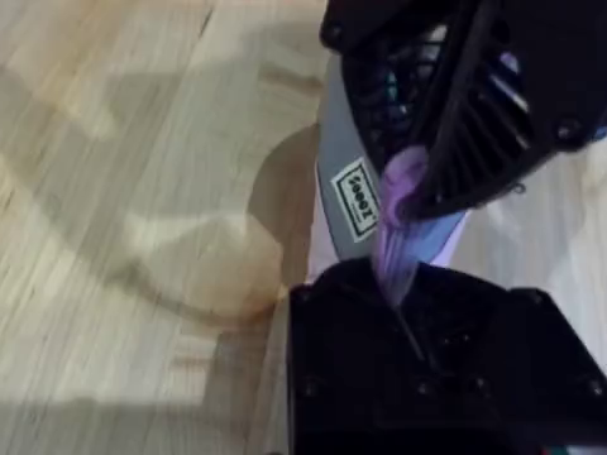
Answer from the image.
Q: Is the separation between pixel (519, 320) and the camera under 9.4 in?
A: yes
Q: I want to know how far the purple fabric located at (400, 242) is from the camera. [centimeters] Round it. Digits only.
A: 17
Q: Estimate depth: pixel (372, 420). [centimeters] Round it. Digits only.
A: 11
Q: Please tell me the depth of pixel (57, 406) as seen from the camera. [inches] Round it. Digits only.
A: 8
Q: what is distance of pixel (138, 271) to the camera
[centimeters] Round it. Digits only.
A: 23
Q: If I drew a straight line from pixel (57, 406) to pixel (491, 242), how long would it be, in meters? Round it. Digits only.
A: 0.28
